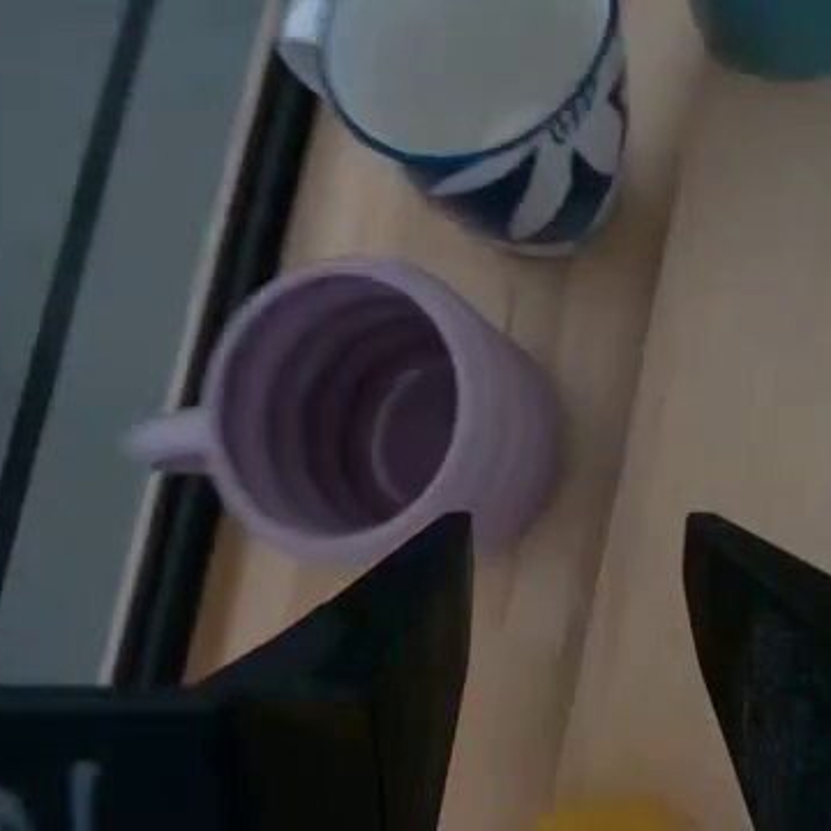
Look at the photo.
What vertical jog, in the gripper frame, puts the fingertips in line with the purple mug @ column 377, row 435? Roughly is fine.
Down by 4 centimetres
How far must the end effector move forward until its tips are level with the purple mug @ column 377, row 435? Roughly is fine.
14 centimetres
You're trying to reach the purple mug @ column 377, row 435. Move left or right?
Left
